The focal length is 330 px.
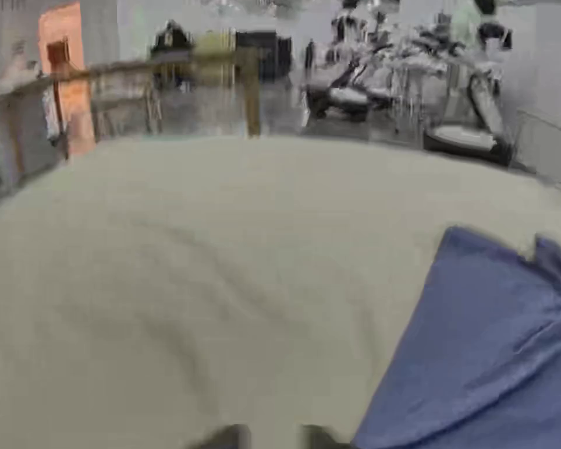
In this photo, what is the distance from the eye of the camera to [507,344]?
26.2 centimetres

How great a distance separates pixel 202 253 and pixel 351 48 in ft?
12.035

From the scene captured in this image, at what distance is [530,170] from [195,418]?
3682 mm

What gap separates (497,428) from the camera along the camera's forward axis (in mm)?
184

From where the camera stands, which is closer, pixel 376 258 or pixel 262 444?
pixel 262 444

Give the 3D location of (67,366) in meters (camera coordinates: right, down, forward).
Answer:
(-0.174, 0.108, 0.214)

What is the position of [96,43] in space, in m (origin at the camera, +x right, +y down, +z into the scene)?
(-3.612, -3.831, 5.517)

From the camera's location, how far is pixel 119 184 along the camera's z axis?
0.561 meters

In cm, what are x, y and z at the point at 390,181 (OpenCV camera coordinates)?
(22.1, -9.2, 64.7)

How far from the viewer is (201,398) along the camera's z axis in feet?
0.672

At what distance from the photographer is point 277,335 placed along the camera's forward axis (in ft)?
0.870

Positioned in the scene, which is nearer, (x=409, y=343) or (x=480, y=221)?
(x=409, y=343)

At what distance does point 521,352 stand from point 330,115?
3.650 m

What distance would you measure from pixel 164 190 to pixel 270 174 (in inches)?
7.70

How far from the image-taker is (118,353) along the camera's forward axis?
0.765 ft

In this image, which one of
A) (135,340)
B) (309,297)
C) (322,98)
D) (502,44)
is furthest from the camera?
(322,98)

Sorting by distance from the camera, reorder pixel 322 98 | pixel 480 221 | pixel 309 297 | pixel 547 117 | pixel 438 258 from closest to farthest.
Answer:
pixel 309 297
pixel 438 258
pixel 480 221
pixel 547 117
pixel 322 98

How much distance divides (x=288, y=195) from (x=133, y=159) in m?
0.395

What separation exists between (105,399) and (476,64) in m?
2.627

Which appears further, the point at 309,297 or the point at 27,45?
the point at 27,45

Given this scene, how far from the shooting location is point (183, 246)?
0.381 m

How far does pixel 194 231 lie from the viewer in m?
0.414

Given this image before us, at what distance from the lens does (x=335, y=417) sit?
0.647 ft
